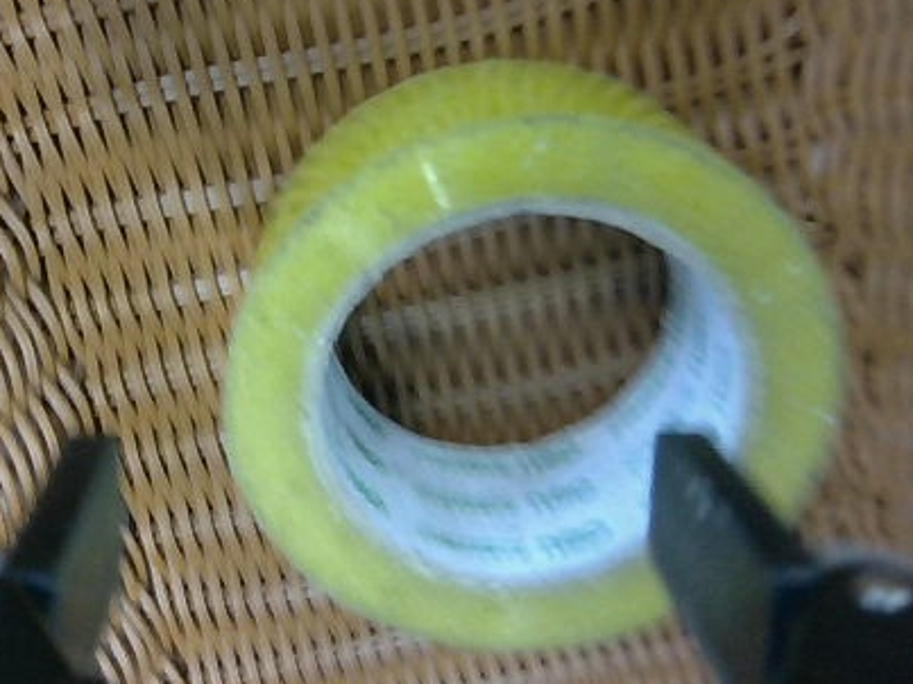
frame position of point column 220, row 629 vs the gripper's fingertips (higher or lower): Lower
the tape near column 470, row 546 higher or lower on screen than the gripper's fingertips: Lower
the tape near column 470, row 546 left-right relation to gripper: Right
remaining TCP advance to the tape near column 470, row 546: 51mm
